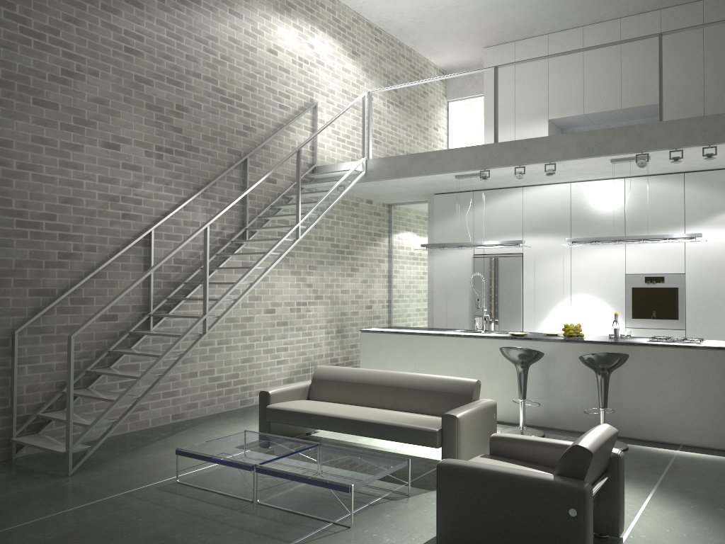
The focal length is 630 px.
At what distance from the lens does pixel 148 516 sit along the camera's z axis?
4.17 meters

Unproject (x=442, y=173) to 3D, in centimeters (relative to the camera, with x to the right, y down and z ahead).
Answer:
(104, -126, 809)

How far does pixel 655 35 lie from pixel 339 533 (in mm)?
5985

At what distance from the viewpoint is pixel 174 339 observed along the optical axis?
7050 millimetres

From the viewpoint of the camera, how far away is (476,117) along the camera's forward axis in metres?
12.7

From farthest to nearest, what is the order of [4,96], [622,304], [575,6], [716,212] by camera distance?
[575,6]
[622,304]
[716,212]
[4,96]

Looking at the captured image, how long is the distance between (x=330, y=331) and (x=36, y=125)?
506 centimetres

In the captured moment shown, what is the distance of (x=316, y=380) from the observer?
6.45 metres

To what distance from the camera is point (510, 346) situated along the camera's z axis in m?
7.08

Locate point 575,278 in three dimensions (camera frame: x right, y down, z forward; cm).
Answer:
(290, 8, 857)

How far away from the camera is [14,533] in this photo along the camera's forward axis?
12.7ft

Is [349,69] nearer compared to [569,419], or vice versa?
[569,419]

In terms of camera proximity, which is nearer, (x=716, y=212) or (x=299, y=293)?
(x=716, y=212)

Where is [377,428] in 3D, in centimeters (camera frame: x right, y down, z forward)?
(12, 130, 522)

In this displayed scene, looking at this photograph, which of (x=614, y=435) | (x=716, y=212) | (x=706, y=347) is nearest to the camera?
(x=614, y=435)

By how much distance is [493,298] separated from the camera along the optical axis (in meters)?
9.16

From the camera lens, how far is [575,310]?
8551 mm

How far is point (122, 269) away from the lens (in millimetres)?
6497

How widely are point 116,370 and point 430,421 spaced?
3101 mm

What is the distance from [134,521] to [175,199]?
155 inches

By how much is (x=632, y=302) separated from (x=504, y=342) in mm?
2196

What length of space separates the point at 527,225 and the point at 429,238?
1566 mm

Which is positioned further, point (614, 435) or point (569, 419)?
point (569, 419)
